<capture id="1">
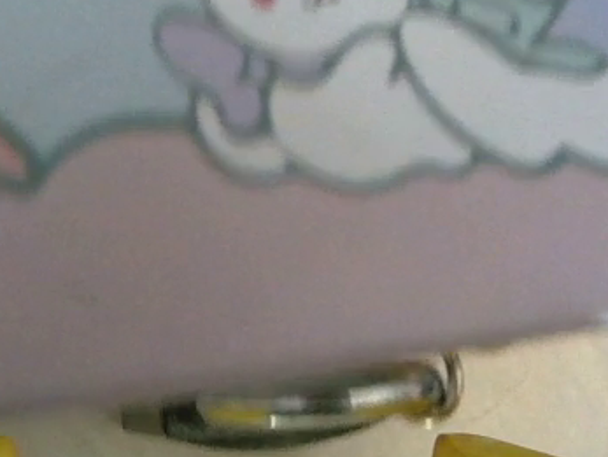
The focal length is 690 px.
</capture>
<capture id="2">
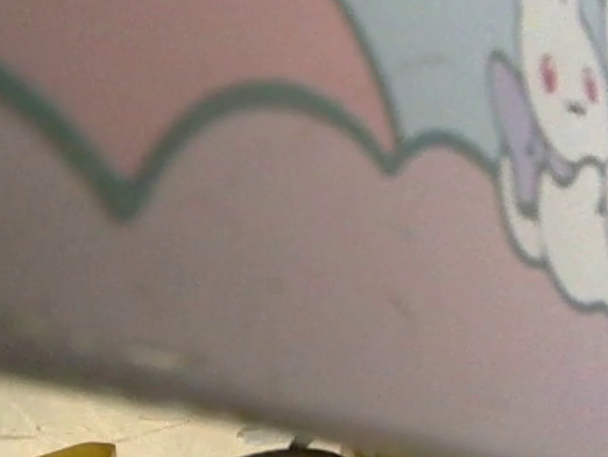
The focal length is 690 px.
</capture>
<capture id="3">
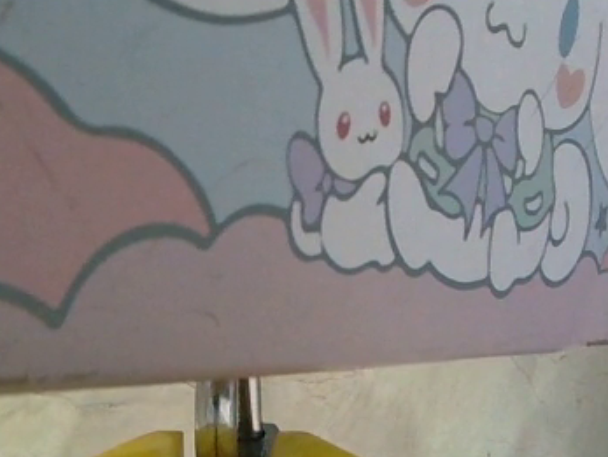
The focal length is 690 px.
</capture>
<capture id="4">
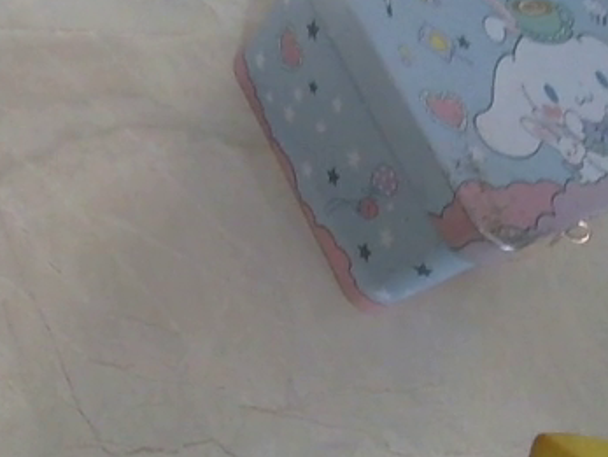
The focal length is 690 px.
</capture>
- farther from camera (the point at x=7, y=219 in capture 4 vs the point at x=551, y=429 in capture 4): the point at x=551, y=429 in capture 4
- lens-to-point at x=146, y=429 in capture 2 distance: 14.9 centimetres
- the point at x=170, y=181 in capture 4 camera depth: 25.3 centimetres
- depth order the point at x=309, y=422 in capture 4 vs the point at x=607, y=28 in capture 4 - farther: the point at x=607, y=28 in capture 4
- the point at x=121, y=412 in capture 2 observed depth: 14.4 centimetres
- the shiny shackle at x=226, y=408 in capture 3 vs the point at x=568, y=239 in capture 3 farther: the point at x=568, y=239 in capture 3
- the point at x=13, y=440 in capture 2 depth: 12.8 centimetres
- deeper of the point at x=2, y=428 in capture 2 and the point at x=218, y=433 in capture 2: the point at x=218, y=433 in capture 2
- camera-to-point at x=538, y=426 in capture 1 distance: 13.2 centimetres
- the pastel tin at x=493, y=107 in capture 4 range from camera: 24.0 centimetres
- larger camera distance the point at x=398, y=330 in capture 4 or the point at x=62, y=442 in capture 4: the point at x=398, y=330 in capture 4
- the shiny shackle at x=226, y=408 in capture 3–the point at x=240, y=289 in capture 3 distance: 2.3 centimetres
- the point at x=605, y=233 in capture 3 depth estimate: 11.5 centimetres
